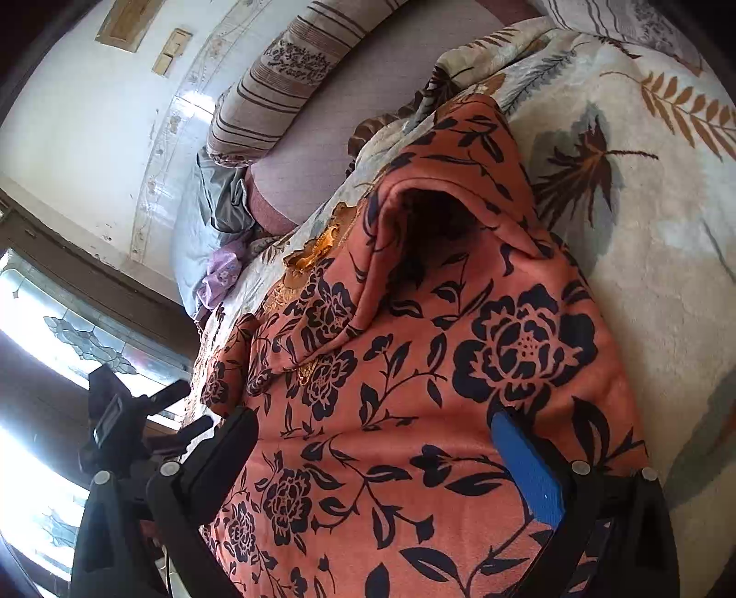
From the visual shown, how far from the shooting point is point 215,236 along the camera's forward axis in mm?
632

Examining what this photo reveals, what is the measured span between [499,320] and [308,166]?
513 millimetres

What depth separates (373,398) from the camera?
0.182 m

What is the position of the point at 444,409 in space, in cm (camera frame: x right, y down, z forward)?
(3.7, 4.4, 13.9)

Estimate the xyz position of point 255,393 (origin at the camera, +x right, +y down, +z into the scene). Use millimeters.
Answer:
(-151, 90, 333)

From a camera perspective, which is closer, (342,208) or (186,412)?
(342,208)

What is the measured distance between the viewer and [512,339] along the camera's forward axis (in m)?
0.127

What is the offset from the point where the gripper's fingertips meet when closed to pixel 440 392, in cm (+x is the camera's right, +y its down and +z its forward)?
(3.5, 0.0, 1.6)

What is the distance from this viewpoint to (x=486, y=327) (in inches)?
5.52

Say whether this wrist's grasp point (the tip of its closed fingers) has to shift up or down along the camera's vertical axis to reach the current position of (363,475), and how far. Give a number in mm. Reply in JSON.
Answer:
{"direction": "down", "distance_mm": 54}

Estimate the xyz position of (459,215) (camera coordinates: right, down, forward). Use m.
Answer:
(0.066, -0.083, 0.197)

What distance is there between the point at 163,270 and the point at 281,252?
100.1 centimetres

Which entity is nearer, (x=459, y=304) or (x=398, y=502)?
(x=398, y=502)

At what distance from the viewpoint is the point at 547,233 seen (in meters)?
0.125

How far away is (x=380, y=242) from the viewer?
0.516 ft

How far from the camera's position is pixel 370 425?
168 mm

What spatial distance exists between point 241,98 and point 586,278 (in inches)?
20.83

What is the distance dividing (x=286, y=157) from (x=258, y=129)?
98 millimetres

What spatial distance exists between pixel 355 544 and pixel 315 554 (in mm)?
41

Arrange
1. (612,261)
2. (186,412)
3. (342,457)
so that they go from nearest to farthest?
(612,261) → (342,457) → (186,412)

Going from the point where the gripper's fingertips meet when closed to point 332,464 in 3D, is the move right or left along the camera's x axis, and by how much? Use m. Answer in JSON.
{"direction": "left", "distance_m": 0.027}

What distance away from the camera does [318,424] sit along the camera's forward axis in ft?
0.699

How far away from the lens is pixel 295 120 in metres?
0.436

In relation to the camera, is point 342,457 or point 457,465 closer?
point 457,465

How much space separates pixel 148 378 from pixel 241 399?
3.224 feet

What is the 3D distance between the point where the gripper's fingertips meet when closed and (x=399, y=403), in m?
0.039

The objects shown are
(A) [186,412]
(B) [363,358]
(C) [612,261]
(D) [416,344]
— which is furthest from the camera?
(A) [186,412]
